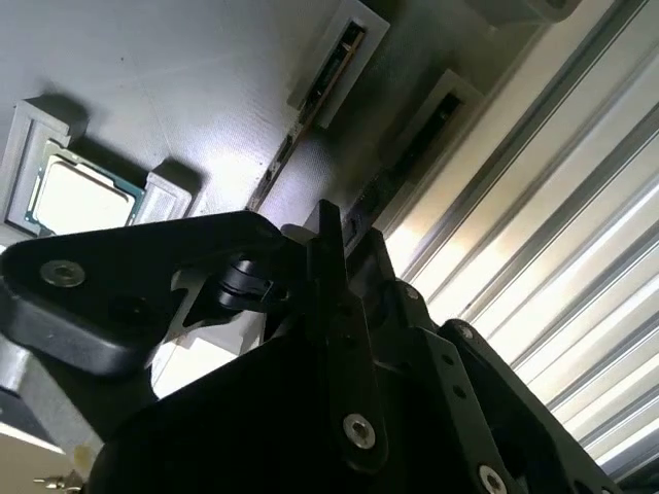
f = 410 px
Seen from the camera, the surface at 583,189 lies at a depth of 17 cm.
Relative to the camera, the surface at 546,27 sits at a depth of 14 cm.
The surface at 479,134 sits 16 cm from the camera.
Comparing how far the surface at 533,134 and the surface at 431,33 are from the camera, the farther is the surface at 533,134.
